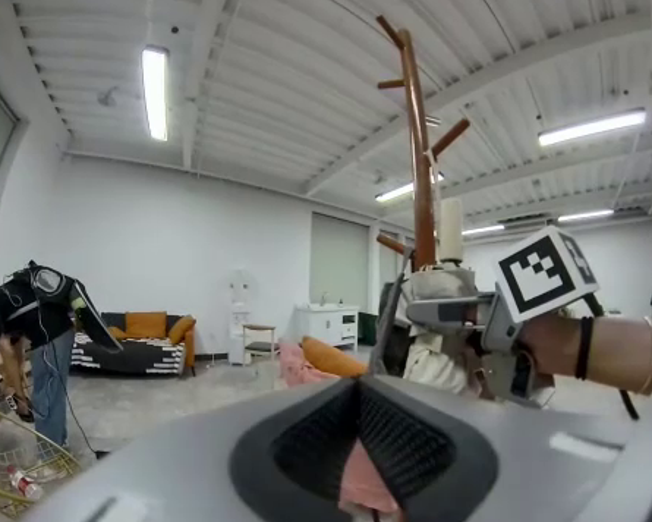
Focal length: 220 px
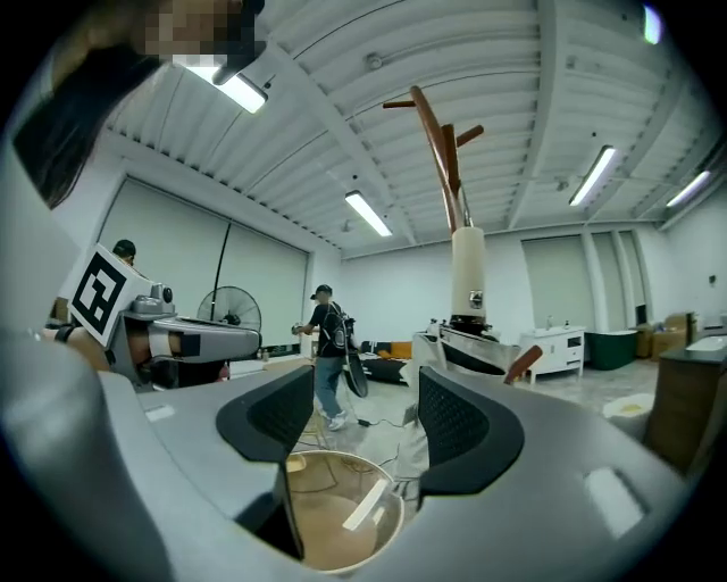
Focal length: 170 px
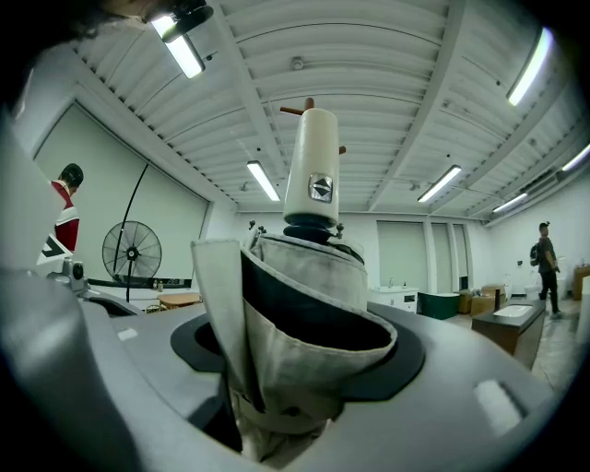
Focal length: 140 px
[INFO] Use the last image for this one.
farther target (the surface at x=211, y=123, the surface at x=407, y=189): The surface at x=407, y=189.
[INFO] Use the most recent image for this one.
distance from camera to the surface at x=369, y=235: 3.23 meters.
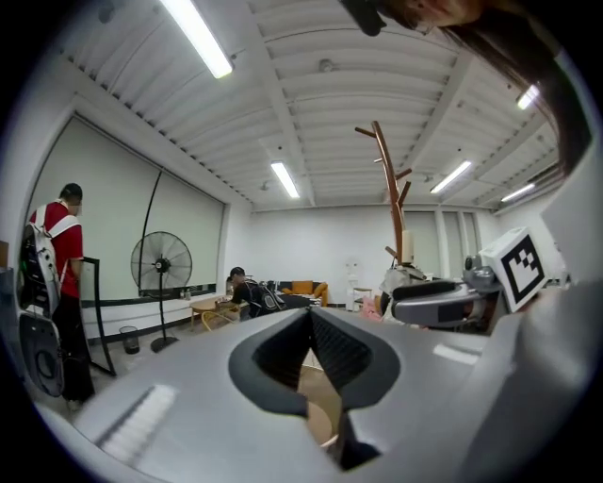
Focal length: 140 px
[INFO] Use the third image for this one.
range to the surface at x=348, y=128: 1.48 meters.
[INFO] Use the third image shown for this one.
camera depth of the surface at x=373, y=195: 2.82 meters.
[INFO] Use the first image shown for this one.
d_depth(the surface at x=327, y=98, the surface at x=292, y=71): 0.31 meters.
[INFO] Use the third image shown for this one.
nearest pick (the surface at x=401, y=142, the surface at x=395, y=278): The surface at x=401, y=142.
